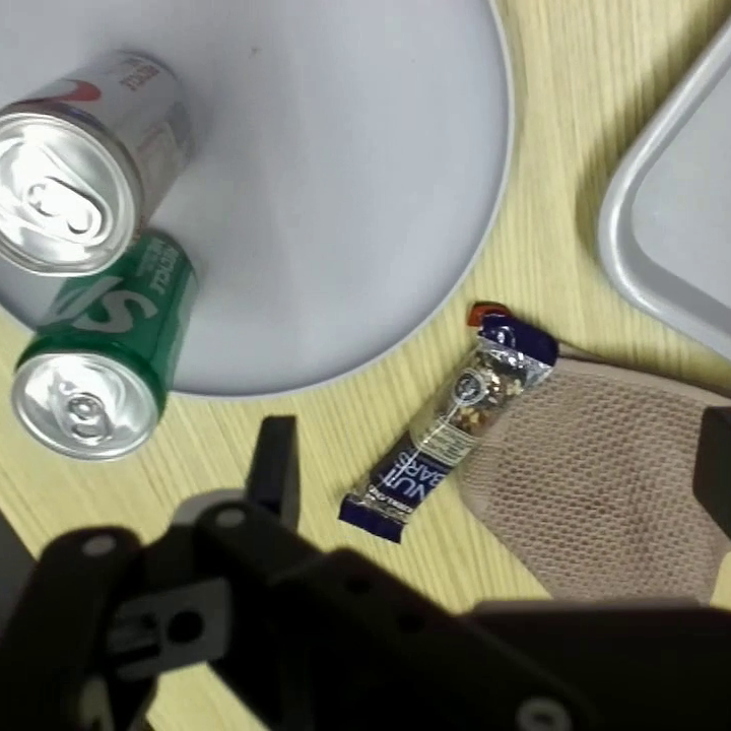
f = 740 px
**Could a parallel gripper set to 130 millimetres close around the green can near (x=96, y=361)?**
yep

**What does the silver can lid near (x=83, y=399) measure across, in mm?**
53 millimetres

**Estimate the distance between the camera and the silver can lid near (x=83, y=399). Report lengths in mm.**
277 millimetres

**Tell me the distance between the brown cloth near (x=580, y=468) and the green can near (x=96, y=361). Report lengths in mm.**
269 millimetres

